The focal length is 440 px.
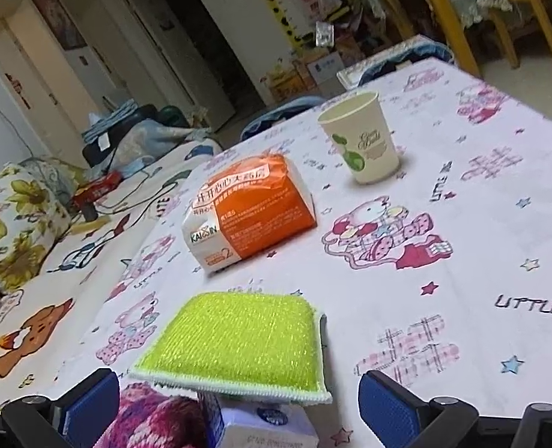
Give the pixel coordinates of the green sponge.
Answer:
(235, 345)

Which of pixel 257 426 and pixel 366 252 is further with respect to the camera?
pixel 366 252

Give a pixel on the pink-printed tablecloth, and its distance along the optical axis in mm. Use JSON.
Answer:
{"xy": [536, 278], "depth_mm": 223}

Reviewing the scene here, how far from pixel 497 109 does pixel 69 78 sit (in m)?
2.851

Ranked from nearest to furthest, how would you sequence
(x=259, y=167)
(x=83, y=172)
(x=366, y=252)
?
(x=366, y=252) < (x=259, y=167) < (x=83, y=172)

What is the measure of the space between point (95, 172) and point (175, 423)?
1.872 metres

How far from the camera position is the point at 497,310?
0.725ft

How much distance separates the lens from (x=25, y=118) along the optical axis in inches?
79.49

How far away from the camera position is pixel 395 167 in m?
0.429

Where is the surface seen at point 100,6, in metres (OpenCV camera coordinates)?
(-1.539, -2.026, 3.511)

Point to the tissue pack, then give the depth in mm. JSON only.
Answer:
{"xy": [259, 435], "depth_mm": 171}

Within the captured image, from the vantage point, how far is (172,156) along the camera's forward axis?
169.2 centimetres

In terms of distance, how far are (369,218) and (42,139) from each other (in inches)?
86.29

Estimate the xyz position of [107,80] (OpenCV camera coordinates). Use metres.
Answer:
(-1.235, -1.103, 3.075)

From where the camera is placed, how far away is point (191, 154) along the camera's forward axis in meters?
1.632

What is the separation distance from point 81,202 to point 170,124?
19.74 inches

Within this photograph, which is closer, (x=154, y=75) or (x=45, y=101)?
(x=45, y=101)

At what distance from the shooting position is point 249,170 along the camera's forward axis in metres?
0.423

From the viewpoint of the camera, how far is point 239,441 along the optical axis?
0.561 feet

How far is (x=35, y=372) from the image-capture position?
70.2cm
